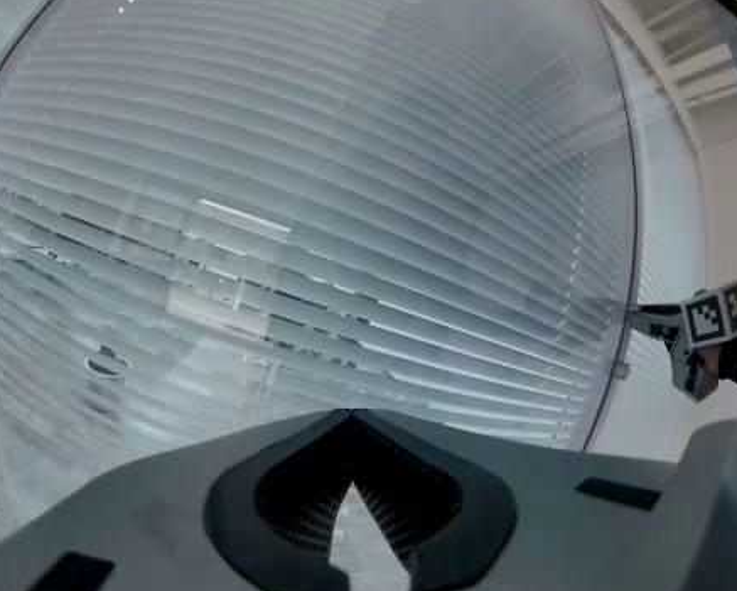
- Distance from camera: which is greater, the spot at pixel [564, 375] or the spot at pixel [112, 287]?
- The spot at pixel [564, 375].
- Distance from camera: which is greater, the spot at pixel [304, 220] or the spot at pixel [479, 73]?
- The spot at pixel [479, 73].
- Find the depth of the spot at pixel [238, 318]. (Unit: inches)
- 7.9 in.
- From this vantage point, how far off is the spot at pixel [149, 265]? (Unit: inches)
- 6.8 in.
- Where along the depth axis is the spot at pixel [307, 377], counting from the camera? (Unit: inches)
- 8.7 in.
